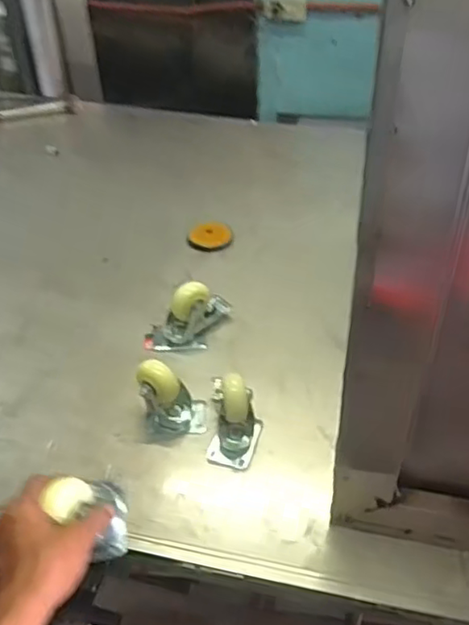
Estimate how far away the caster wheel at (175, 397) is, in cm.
91.0
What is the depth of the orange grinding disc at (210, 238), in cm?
126.1
